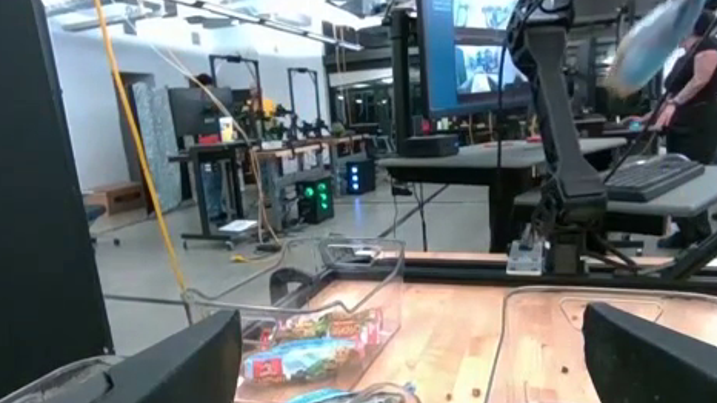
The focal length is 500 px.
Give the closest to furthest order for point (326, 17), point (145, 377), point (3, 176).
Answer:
point (145, 377) → point (3, 176) → point (326, 17)

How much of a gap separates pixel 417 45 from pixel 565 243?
649mm

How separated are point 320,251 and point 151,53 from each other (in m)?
5.226

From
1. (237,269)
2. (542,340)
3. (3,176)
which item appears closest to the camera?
(542,340)

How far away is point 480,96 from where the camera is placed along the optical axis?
1352 millimetres

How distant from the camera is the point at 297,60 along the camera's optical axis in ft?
17.323

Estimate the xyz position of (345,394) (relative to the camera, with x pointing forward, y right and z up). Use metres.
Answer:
(0.429, -0.011, -0.170)

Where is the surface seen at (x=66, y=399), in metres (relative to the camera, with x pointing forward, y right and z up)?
(0.065, -0.039, -0.027)

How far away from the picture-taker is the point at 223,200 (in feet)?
13.907

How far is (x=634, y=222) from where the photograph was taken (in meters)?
0.925

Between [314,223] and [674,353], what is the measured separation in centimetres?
448.8

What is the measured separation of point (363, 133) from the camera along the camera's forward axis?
5179 millimetres

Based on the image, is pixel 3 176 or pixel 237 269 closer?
pixel 3 176

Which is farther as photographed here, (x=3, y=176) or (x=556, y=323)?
(x=3, y=176)

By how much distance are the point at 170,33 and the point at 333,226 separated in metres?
2.798

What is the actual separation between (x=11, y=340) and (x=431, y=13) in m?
1.956

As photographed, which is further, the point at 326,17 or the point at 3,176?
the point at 326,17

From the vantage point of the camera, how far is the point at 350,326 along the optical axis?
558 mm

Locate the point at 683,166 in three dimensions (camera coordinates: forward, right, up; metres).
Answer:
(1.196, 0.787, 0.083)

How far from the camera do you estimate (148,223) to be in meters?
5.224

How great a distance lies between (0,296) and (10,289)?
40 millimetres

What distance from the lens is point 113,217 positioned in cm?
533.6

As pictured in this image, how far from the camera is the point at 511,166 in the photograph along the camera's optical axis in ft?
3.603
